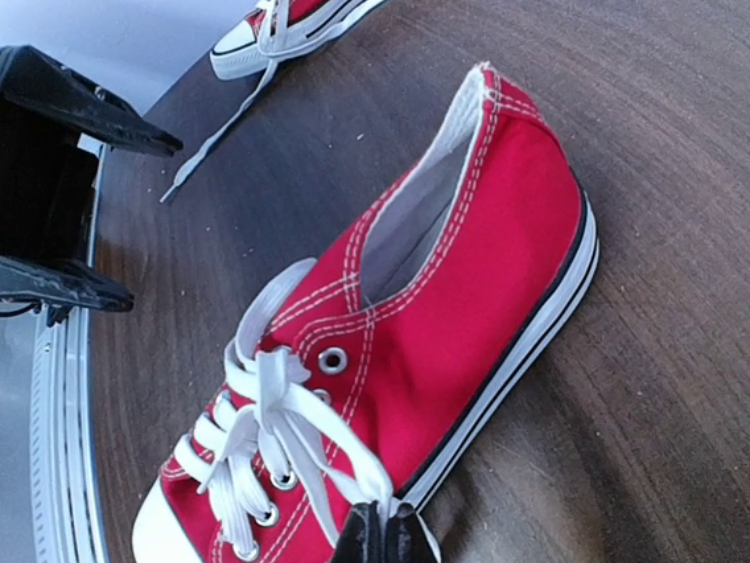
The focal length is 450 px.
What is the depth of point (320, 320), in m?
0.14
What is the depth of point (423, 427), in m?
0.13
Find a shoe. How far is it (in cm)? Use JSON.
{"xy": [379, 350], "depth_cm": 14.8}
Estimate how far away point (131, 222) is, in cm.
38.2
